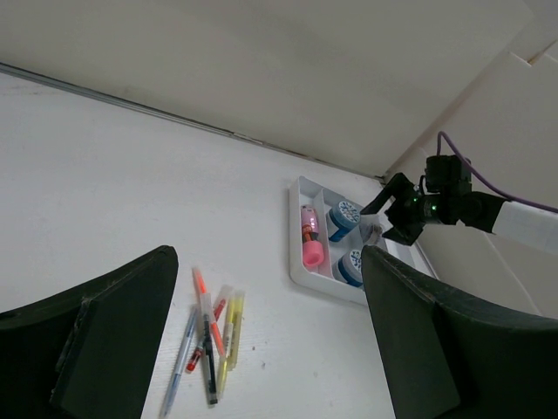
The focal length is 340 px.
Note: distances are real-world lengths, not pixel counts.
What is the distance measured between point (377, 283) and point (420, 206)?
0.547m

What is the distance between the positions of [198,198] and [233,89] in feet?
0.913

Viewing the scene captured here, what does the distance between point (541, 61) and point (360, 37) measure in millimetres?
442

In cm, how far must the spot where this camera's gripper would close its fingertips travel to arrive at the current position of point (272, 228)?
52.9

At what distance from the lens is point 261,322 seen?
527 mm

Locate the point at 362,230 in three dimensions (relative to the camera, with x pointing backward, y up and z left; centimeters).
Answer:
(-77.7, -3.5, -18.4)

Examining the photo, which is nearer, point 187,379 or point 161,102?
point 187,379

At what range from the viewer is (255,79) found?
2.439 feet

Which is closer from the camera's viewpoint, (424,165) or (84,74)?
(84,74)

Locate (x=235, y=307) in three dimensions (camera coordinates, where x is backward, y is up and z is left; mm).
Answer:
(-517, -141, 69)

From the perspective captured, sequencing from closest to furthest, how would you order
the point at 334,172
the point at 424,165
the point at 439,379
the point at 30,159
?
1. the point at 439,379
2. the point at 30,159
3. the point at 334,172
4. the point at 424,165

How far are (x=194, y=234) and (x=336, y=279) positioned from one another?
0.273 m

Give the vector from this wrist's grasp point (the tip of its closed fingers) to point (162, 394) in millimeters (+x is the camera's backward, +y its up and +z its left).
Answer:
(-245, -194, 133)

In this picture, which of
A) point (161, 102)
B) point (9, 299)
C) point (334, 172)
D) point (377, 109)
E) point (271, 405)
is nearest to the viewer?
point (9, 299)

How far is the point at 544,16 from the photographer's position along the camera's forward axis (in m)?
0.804

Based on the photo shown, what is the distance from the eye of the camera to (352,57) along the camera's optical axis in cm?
76.2

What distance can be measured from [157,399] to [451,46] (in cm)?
92.6

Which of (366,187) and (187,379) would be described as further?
(366,187)

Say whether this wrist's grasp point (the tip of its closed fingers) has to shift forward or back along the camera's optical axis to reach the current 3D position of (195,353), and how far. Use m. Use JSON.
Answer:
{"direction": "forward", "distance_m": 0.289}

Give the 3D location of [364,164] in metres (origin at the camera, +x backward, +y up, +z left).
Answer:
(-1.068, 0.156, -0.261)

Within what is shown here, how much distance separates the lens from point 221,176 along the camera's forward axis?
695mm

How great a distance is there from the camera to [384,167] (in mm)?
1108

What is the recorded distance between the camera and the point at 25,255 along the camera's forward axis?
16.24 inches

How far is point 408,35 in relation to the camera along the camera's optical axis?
756 millimetres

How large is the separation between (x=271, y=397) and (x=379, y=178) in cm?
83.4

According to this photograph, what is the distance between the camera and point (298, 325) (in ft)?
1.837

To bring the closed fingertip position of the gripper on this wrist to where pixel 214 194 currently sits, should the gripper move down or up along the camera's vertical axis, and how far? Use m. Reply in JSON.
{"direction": "up", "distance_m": 0.055}
